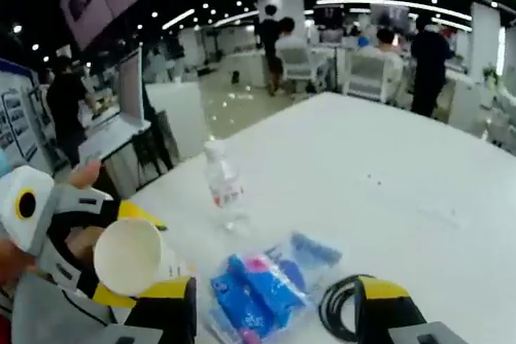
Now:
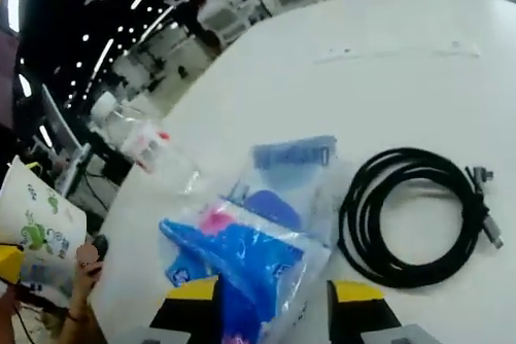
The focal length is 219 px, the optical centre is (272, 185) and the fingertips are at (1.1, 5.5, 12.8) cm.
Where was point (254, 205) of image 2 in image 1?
[284, 267]
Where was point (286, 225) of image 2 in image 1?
[298, 286]
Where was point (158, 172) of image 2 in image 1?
[224, 209]
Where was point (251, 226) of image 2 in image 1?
[279, 278]
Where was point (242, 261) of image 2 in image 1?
[274, 297]
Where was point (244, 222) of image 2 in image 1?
[275, 274]
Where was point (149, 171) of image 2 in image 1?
[220, 206]
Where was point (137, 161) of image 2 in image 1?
[216, 195]
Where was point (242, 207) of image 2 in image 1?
[276, 265]
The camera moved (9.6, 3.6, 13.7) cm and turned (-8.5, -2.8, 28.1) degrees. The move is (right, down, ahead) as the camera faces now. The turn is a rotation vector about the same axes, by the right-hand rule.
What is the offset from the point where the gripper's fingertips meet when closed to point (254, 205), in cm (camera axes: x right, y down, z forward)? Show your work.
In image 1: (284, 267)
Lens distortion: small
Corrected for the turn = (284, 267) rotated by (8.5, 2.8, -28.1) degrees = (322, 216)
Shift in x = 322 − 254 = 68 px
Pixels from centre = 322 − 272 = 50 px
Depth = (focal length × move right − pixels from centre × move ahead) / shift = (219 × 9.6 − 50 × 13.7) / 68 = (2102.4 − 685) / 68 = 1417.4 / 68 = 20.8 cm
Right of the camera = (x − centre x) × depth / focal length = (254 − 272) × 20.8 / 219 = -1.7 cm
Down from the camera = (y − centre y) × depth / focal length = (205 − 185) × 20.8 / 219 = 1.9 cm
From the fingertips = (right, down, depth) − fingertips = (-1.7, 1.9, 20.8) − (1.1, 5.5, 12.8) = (-2.8, -3.6, 8.0) cm
Would closing now pinch that exact spot? no
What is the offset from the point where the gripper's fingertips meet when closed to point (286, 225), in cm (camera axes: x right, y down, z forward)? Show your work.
In image 1: (298, 286)
Lens distortion: too large to triangulate
Depth by eye ≈ 16.9 cm
Right of the camera = (x − centre x) × depth / focal length = (286 − 272) × 16.9 / 219 = 1.1 cm
Down from the camera = (y − centre y) × depth / focal length = (225 − 185) × 16.9 / 219 = 3.1 cm
From the fingertips = (right, down, depth) − fingertips = (1.1, 3.1, 16.9) − (1.1, 5.5, 12.8) = (0.0, -2.4, 4.1) cm
Would closing now pinch that exact spot? no
